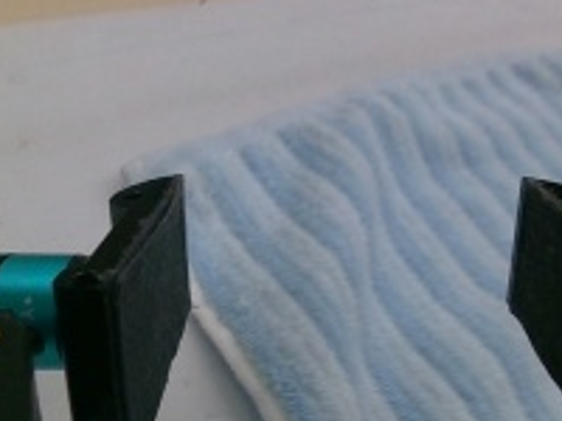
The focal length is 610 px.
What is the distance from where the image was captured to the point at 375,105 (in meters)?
0.26

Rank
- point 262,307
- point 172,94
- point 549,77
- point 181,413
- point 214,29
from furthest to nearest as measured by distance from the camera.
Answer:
point 549,77, point 214,29, point 172,94, point 262,307, point 181,413

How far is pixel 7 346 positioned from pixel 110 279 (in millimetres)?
13

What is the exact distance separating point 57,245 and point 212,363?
59 mm

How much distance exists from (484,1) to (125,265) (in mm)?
335

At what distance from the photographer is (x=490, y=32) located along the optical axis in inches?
12.92

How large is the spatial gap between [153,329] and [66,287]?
0.054ft

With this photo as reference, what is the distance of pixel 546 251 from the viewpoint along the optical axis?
94mm

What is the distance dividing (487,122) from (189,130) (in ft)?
0.45

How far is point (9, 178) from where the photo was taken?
0.646 ft

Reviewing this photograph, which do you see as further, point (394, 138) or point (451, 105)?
point (451, 105)

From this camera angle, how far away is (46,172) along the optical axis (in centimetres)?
20.1

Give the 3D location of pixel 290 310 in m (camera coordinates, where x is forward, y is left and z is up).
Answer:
(0.189, -0.003, -0.031)

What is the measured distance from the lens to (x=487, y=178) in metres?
0.25

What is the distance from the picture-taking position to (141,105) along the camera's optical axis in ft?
0.76

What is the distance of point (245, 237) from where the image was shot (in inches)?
7.99

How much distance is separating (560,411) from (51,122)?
0.19m

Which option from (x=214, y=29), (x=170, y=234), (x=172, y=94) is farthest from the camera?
(x=214, y=29)

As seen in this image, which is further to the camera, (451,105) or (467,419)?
(451,105)

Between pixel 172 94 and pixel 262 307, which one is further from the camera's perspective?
pixel 172 94

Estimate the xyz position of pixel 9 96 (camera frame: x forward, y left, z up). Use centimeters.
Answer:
(21.9, 9.7, 4.1)

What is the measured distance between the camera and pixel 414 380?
0.601 ft

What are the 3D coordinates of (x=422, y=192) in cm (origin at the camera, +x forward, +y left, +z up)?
(23.6, -5.5, 0.7)
